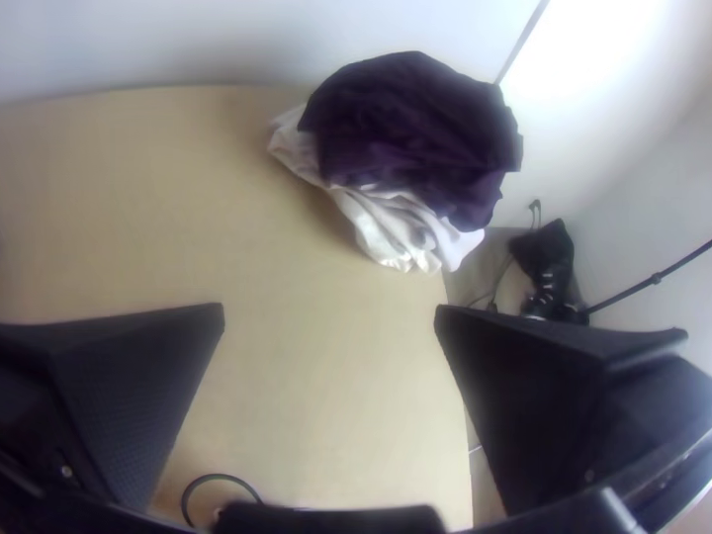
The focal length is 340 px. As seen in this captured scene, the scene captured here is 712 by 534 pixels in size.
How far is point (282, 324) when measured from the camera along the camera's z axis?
39.5cm

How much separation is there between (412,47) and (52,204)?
74.6 centimetres

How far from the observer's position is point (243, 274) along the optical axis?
405 millimetres

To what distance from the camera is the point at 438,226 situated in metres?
0.401

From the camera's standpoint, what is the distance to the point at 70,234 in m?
0.352

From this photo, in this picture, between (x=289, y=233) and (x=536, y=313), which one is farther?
(x=536, y=313)

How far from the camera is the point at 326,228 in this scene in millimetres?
456

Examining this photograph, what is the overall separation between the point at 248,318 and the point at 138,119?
1.284ft

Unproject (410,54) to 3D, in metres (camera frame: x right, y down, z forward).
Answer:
(0.076, -0.270, 0.372)

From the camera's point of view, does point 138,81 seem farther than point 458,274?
No

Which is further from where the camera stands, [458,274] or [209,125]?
[458,274]

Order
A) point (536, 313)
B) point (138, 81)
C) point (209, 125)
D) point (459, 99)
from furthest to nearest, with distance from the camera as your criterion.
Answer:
point (536, 313), point (138, 81), point (209, 125), point (459, 99)

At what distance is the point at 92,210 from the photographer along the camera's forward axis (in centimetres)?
37.4

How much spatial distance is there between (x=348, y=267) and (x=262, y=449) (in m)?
0.252

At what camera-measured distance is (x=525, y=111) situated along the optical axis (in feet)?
2.636

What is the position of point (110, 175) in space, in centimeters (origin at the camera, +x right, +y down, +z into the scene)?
(-36.9, -12.8, 40.0)

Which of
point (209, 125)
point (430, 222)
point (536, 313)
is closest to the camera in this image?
point (430, 222)

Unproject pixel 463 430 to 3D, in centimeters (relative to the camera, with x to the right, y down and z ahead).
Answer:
(14.2, 21.8, 39.6)

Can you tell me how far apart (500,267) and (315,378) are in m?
1.410

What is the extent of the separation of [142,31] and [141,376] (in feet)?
2.377

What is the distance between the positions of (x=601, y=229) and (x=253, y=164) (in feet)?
5.321

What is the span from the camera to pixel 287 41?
22.11 inches

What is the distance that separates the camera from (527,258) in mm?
1550
